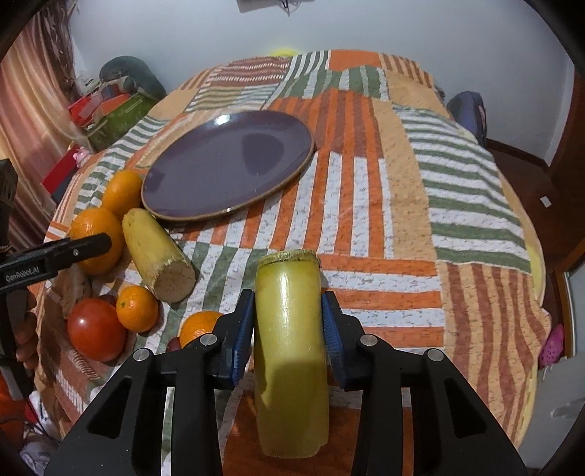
What depth does the camera see the spot at pixel 258,387 at, in centimetres? Round it. Digits only. 9
What depth does the camera see the spot at pixel 311,415 at, in centimetres? Round it. Digits only. 8
What depth does the camera see the spot at pixel 272,157 at, in centimetres? Round it. Digits only. 22
What depth does the camera see the spot at pixel 200,57 at, in centimetres? Round it. Digits only. 99
